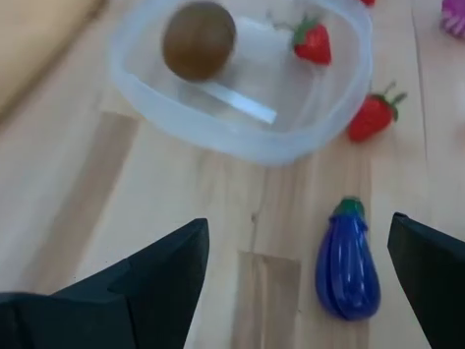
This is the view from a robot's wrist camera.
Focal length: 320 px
### After the wrist spins the camera half a turn around its viewing axis, where would the brown fruit near (200,34) be relative to the toy eggplant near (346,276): left or right?
right

### Does nudging the brown fruit near (200,34) toward the left edge of the picture mean closing in on the toy eggplant sideways?
no

### From the middle of the image, which direction, right or left, should a sideways sweep go so that it reaches the border having never met the small red strawberry near (377,113)?
left

